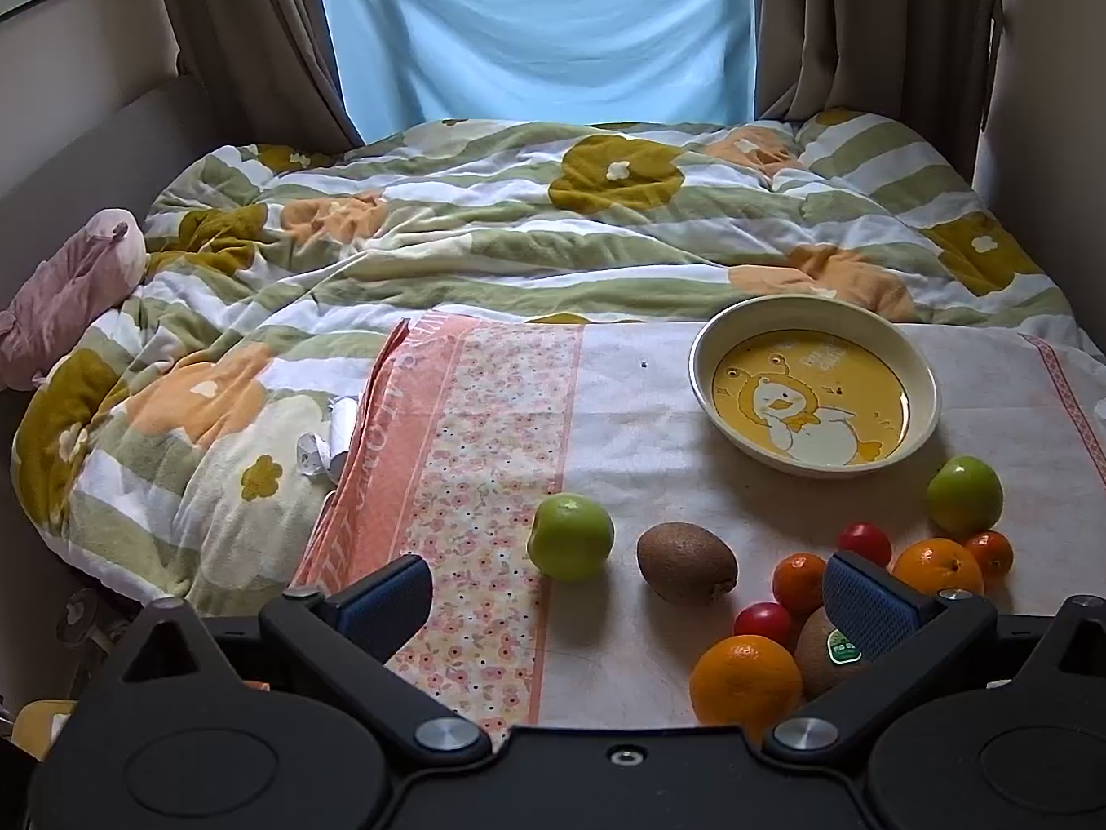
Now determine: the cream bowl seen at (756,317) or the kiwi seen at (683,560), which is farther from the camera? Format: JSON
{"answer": "cream bowl"}
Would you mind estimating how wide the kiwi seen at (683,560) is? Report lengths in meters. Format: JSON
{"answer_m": 0.058}
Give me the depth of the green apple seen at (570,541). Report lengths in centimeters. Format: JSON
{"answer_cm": 35.5}
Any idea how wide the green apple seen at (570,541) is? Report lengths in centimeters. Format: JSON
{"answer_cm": 4.9}
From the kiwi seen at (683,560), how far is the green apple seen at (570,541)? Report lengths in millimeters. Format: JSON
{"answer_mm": 68}
